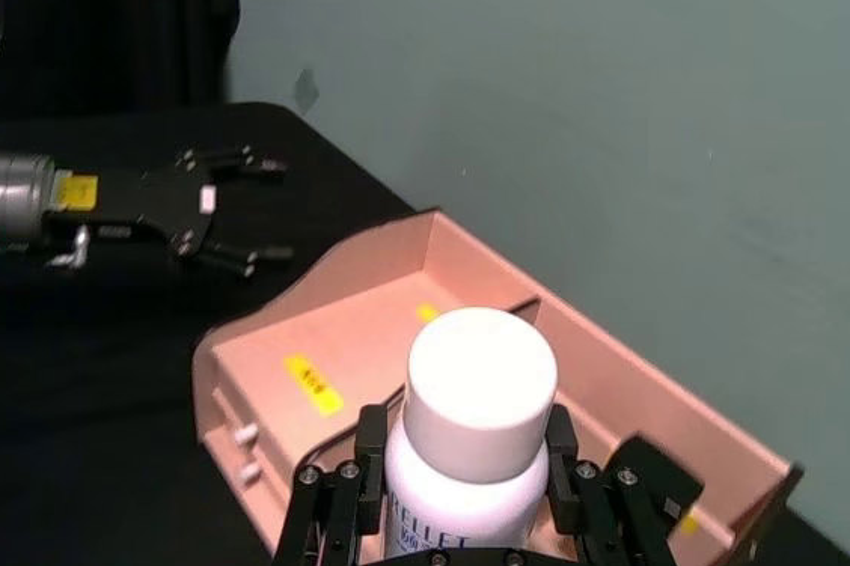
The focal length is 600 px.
The real width of the white cap at pixel (481,372) is roughly 3 centimeters.
